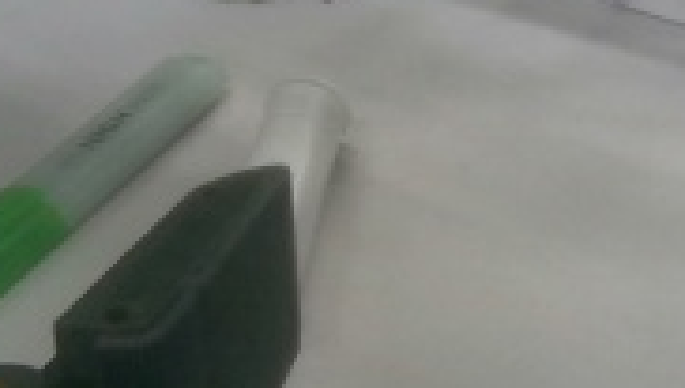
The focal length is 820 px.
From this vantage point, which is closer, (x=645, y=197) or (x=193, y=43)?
(x=645, y=197)

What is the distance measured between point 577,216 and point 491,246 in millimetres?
27

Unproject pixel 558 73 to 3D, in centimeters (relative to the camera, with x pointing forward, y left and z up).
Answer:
(28.1, -7.7, 4.3)

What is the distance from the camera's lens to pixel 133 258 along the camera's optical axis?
0.270ft

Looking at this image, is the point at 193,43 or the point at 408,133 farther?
the point at 193,43

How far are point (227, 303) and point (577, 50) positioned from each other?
23.8 cm

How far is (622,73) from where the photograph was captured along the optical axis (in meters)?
0.27

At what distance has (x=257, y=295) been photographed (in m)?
0.09

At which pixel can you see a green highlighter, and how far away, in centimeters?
(58, 190), 25.8 centimeters

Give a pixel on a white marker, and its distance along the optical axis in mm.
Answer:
(302,145), 237 mm

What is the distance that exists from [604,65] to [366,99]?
8.5 centimetres

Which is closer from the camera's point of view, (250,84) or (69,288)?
(69,288)

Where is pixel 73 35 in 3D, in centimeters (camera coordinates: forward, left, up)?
(36.1, 10.8, 6.6)

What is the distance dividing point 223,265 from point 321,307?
0.14 metres

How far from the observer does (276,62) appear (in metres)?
0.32

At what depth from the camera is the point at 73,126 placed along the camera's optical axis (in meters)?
0.31

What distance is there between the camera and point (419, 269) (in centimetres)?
22.2

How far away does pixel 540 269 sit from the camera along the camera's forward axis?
0.700 ft

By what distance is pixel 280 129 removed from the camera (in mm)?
243
